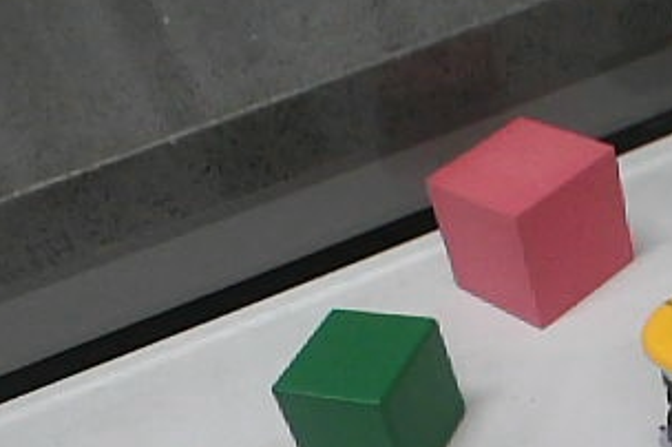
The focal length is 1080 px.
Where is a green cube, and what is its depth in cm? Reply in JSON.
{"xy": [368, 394], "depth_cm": 38.1}
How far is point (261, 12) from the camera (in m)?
0.58
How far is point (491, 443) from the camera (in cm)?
42.0
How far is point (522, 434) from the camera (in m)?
0.42
